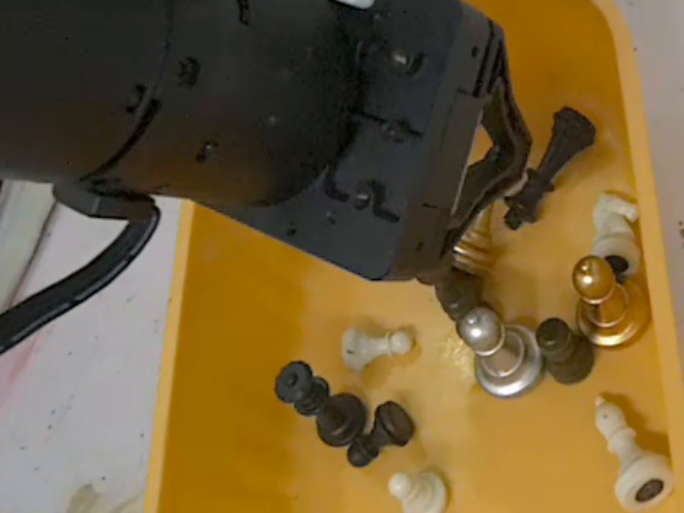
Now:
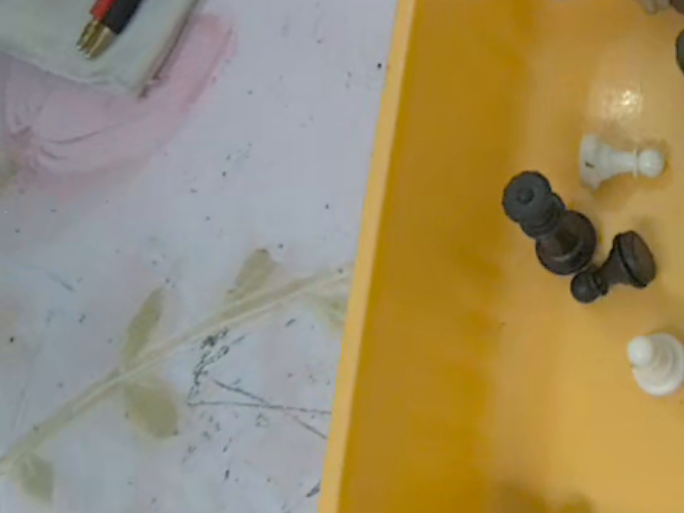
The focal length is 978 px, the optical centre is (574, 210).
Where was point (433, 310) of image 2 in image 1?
[225, 490]
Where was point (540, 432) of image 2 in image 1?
out of view
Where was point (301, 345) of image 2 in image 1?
out of view
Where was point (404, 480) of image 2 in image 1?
out of view
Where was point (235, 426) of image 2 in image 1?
out of view
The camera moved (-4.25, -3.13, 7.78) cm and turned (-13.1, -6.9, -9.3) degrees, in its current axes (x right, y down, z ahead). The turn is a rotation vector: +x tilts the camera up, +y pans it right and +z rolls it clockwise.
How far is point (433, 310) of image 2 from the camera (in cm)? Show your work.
Match in image 1: (225, 490)
Lens distortion: small, but non-square pixels can throw off triangulation
Estimated depth ≈ 26.2 cm
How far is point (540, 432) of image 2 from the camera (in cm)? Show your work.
Match in image 1: out of view, so can't triangulate
Estimated depth ≈ 27.7 cm
